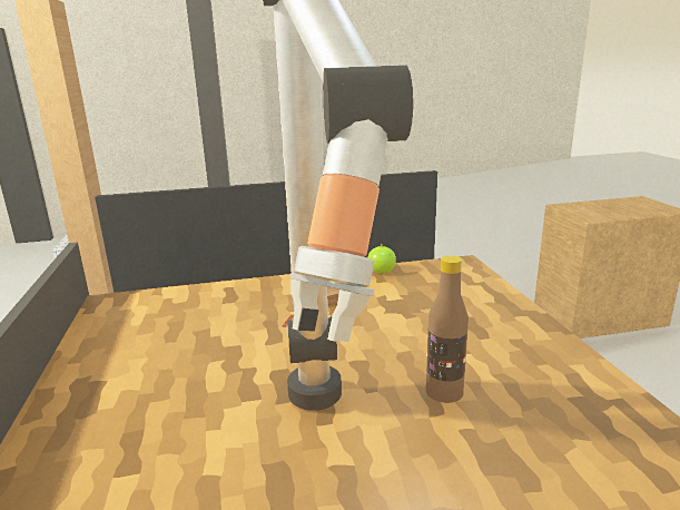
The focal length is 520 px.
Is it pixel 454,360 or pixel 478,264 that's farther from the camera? Pixel 478,264.
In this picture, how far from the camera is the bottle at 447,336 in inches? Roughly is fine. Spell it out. Thirty inches.
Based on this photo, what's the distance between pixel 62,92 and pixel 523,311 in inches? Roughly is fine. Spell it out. Sixty-five inches.
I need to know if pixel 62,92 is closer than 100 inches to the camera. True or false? True.
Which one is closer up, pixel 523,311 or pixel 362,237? Pixel 362,237.
